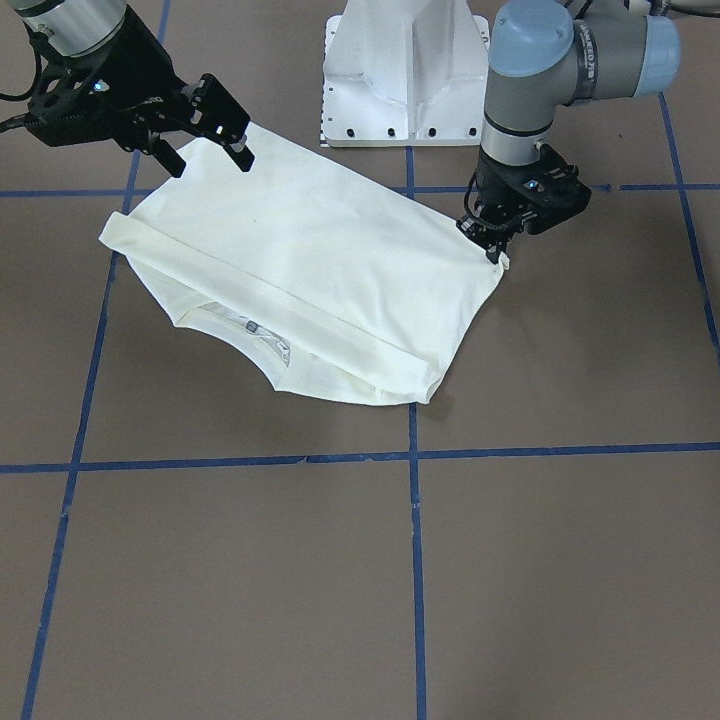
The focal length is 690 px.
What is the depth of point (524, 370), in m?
0.89
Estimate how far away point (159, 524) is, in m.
0.78
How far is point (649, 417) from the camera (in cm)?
86.9
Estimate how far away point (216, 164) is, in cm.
97.0
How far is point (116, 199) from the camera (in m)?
0.97
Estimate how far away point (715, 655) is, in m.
0.75
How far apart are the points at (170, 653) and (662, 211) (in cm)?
84.9
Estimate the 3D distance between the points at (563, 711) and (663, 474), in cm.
29.3
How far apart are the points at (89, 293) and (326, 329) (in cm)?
31.8
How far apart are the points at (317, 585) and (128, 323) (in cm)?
41.8
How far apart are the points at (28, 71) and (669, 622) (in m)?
1.20
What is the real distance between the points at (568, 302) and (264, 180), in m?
0.46
